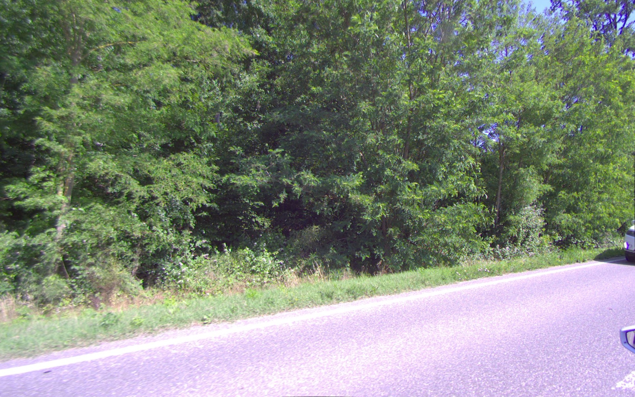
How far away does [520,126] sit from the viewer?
39.4 ft

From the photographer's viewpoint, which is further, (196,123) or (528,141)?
(528,141)

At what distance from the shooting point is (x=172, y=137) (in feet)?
30.6

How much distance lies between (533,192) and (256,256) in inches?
491

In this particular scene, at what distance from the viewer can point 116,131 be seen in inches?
285

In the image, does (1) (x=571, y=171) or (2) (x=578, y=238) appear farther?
(2) (x=578, y=238)

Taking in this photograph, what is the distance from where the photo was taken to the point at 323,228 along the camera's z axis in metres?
11.1

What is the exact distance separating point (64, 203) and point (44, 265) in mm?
1361

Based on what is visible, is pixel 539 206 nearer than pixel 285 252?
No

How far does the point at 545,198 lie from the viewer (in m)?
15.9

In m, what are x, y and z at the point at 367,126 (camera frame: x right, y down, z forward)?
(1.75, -2.60, 11.90)

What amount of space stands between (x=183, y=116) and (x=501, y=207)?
41.2 ft

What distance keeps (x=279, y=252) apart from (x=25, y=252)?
6106mm

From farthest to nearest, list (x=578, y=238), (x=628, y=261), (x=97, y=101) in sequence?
(x=578, y=238) > (x=628, y=261) > (x=97, y=101)

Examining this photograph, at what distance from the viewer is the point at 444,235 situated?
12.3m

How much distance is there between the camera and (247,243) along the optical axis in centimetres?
1070

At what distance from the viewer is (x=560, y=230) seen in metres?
16.7

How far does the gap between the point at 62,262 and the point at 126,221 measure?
83.2 inches

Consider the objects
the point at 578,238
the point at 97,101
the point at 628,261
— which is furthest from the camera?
the point at 578,238

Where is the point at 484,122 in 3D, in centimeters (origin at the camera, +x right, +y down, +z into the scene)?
(506, -233, 1003)

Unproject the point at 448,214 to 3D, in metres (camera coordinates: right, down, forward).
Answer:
(3.68, 0.38, 9.32)

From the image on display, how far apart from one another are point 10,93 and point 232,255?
13203 millimetres

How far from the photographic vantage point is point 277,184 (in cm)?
1036
